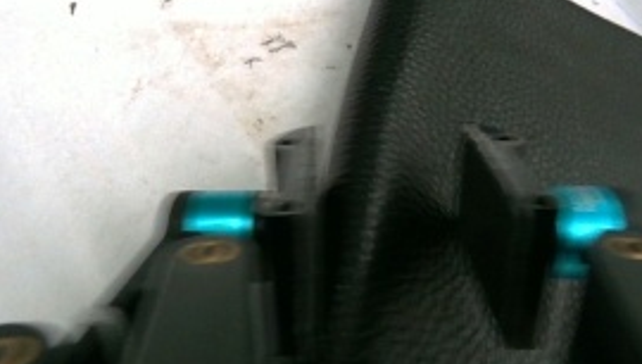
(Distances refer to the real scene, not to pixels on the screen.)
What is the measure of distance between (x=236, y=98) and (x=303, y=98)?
1.7 cm

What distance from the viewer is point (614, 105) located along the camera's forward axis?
0.451 feet

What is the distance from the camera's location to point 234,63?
0.135 metres

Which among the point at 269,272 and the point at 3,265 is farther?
the point at 3,265

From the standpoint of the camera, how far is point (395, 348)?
0.277 feet

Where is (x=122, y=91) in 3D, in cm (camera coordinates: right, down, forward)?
(-4.6, -2.1, 12.4)

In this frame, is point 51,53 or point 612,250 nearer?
point 612,250

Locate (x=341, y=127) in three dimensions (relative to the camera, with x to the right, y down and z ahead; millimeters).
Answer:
(5, -12, 117)

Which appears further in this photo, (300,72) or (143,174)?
(300,72)

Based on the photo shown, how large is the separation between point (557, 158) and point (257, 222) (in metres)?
0.074

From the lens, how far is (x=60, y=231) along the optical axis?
0.347ft

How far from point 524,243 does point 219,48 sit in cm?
9.4

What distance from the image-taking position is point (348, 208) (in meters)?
0.097

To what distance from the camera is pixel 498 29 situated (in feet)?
0.446

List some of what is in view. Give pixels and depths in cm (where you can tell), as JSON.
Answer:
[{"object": "black case", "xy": [488, 127]}, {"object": "black pouch", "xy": [510, 91], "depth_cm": 12.8}]

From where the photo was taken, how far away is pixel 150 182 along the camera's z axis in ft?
0.378

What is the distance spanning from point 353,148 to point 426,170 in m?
0.016

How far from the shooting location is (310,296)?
0.263ft
